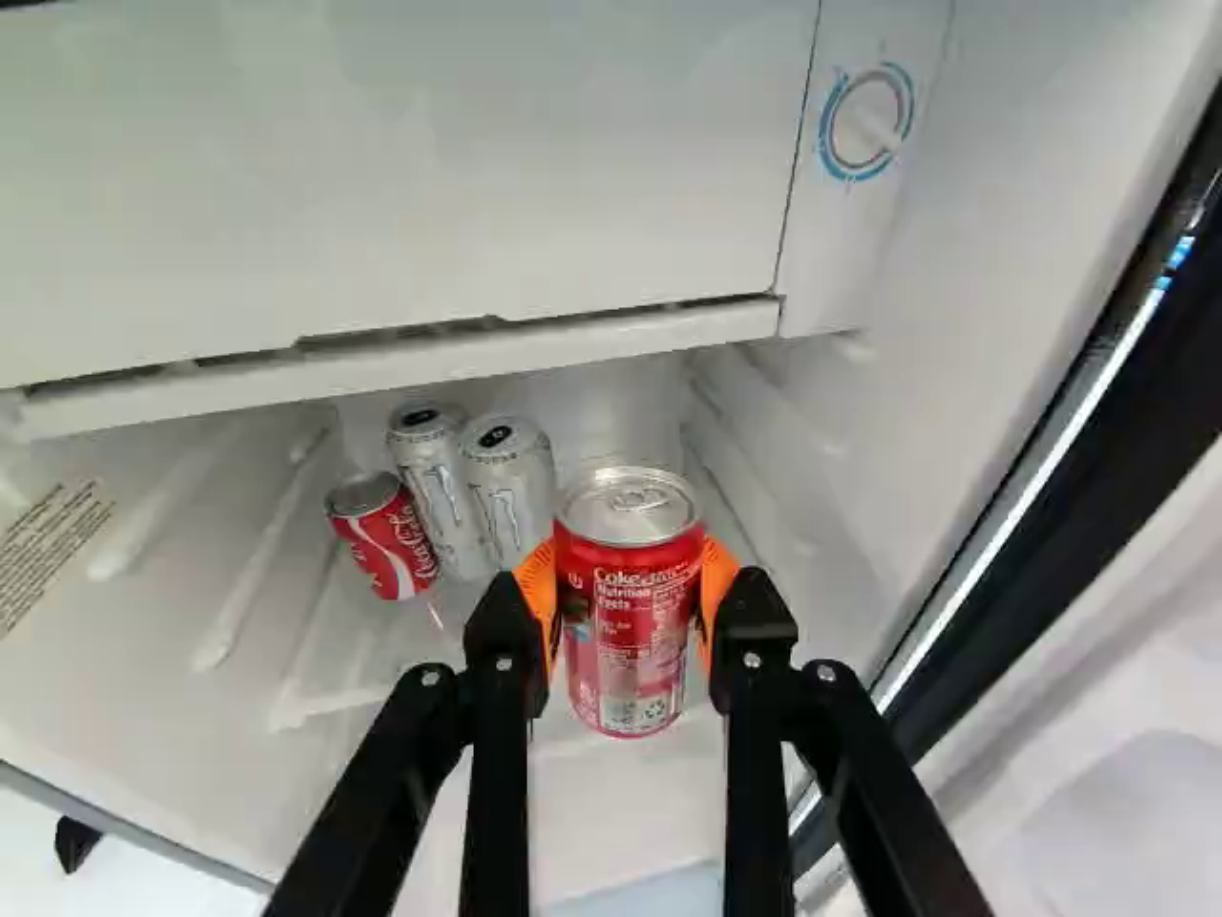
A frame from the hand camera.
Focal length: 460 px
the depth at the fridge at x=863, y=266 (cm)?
21.4 cm

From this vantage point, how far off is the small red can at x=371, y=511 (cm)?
34.2 cm

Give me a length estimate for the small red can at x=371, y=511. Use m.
0.109 m

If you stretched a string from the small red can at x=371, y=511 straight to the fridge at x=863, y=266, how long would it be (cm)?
35.2 cm

